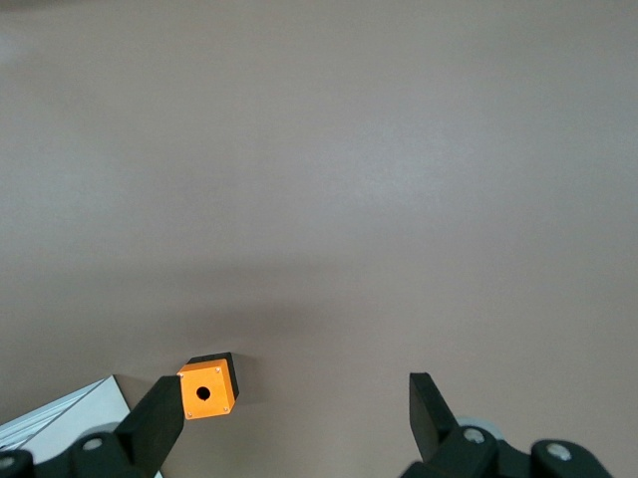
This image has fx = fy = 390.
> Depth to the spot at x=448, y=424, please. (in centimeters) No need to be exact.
approx. 11 cm
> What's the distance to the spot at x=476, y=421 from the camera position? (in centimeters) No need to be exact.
approx. 65 cm
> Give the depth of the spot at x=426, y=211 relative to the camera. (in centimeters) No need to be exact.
approx. 63 cm
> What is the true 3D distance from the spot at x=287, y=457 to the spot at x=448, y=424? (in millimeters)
approx. 648 mm
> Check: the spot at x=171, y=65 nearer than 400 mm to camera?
no
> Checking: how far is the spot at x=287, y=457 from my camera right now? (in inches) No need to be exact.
approx. 26 in
